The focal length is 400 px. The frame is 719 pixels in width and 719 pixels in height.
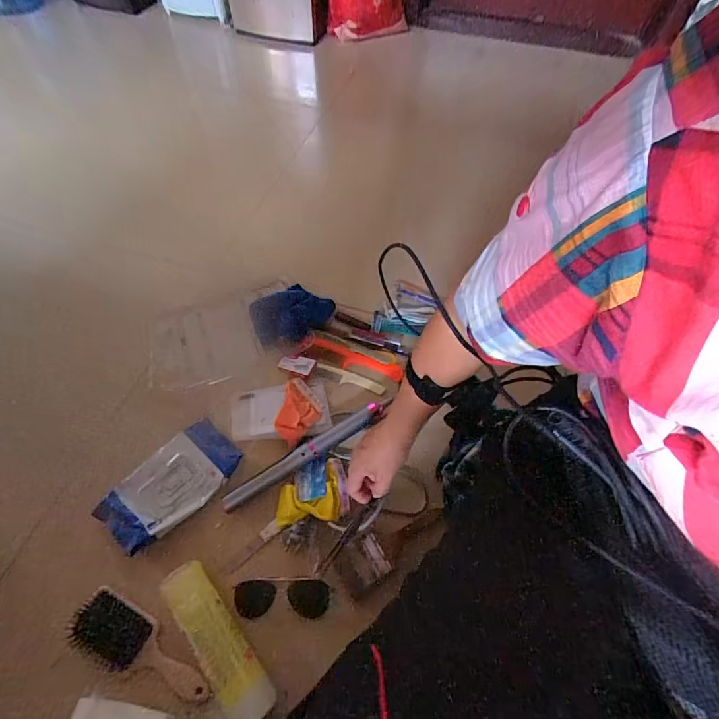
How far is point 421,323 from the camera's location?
0.833 m

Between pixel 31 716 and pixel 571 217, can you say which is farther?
pixel 31 716

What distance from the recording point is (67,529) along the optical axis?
2.088ft

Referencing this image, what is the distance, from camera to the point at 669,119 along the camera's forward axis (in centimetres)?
15.2

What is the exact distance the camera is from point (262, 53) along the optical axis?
1692 mm

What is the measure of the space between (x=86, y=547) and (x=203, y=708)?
0.301 m

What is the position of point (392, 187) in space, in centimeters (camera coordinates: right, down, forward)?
(8.1, -41.8, 96.9)

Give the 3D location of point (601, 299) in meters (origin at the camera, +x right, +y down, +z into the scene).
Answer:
(0.127, -0.032, 0.209)

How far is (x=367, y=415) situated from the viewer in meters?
0.687

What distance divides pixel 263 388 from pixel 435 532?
1.319 feet

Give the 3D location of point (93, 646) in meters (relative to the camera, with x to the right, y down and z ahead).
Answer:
(-0.356, 0.383, 0.534)

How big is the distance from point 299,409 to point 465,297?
441 millimetres

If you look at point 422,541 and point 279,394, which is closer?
point 422,541

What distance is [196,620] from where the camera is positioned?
0.530 metres

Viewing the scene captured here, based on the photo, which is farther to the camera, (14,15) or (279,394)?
(14,15)

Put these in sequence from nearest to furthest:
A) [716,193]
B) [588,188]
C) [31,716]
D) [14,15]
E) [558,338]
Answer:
[716,193], [588,188], [558,338], [31,716], [14,15]

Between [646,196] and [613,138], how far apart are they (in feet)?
0.104

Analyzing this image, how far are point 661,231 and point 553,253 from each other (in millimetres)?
52

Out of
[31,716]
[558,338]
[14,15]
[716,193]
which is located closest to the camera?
[716,193]

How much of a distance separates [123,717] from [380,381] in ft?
1.934

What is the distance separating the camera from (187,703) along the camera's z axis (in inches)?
19.95

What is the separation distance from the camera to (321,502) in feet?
2.033

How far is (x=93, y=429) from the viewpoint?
691mm
